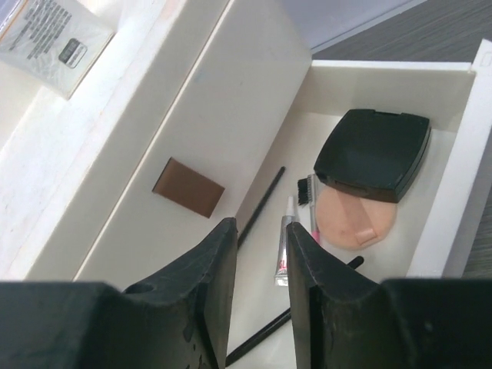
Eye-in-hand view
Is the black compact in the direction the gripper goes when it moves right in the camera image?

yes

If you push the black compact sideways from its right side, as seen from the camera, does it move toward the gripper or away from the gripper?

toward the gripper

